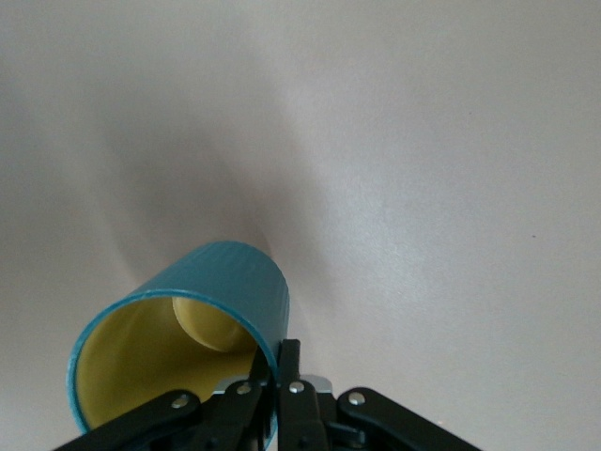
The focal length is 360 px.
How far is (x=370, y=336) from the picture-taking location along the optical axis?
26.1cm

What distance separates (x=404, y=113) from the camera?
0.798 feet

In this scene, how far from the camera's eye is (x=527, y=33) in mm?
237

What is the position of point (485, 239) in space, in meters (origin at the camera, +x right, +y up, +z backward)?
(0.127, -0.008, -0.252)

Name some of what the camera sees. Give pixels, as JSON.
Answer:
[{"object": "wall", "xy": [269, 305]}]

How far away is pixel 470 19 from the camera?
0.775ft

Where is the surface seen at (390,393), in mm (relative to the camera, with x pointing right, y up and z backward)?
(64, -122, -265)

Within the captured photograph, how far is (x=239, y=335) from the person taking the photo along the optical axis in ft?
0.718

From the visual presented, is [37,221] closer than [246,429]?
No

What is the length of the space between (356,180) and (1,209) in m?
0.249

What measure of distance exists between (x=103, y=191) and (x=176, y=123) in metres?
0.069

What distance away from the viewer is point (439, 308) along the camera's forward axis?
0.847 feet

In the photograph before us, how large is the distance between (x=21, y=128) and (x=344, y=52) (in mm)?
225

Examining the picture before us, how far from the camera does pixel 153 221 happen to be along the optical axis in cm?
25.3

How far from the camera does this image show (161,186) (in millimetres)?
250

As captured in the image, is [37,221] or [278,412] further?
[37,221]

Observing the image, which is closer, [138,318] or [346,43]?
[138,318]

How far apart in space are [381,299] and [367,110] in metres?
0.131
